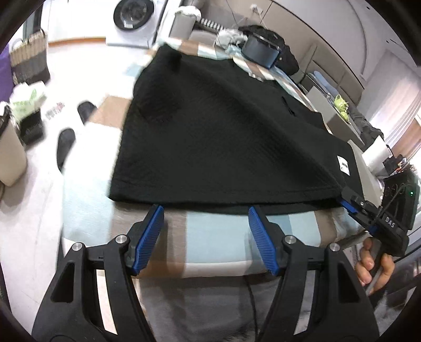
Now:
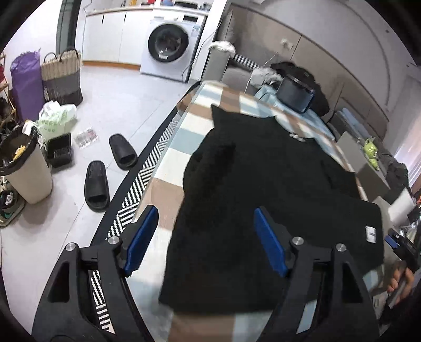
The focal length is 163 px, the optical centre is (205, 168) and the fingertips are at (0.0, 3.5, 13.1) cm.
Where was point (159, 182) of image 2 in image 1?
[112, 99]
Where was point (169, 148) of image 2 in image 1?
[123, 76]
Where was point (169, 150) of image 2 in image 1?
[123, 78]
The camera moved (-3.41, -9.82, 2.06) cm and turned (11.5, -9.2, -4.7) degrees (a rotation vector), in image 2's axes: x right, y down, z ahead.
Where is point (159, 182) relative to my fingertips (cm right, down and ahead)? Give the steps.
In image 1: (112, 99)
Lens distortion: too large to triangulate
Depth ≈ 23.6 cm
Right of the camera ≈ -6.8 cm
Down from the camera ≈ 2.1 cm
Offset = (right, down, depth) − fingertips = (-6.8, 2.1, 23.6) − (0.0, 3.5, 13.1) = (-6.8, -1.4, 10.5) cm
Between the fingers? no
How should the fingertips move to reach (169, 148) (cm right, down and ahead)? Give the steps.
In image 1: (123, 76)
Lens distortion: too large to triangulate
Depth ≈ 29.7 cm
Right of the camera ≈ -6.6 cm
Down from the camera ≈ -3.8 cm
Offset = (right, down, depth) − fingertips = (-6.6, -3.8, 29.7) − (0.0, 3.5, 13.1) = (-6.6, -7.3, 16.6) cm
Between the fingers? no
